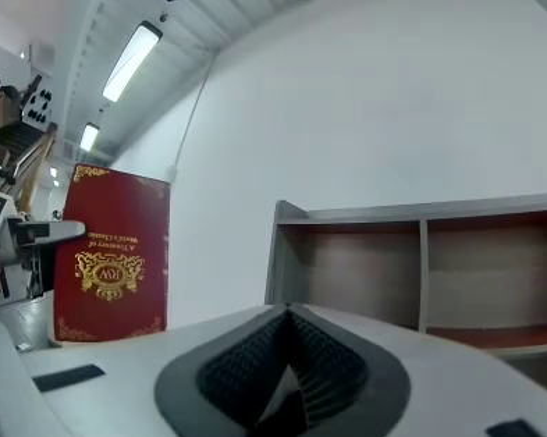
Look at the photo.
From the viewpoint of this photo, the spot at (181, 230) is 108.9 centimeters away.
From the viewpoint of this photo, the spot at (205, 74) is 165.0 centimeters away.
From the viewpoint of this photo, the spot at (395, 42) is 55.6 centimeters away.
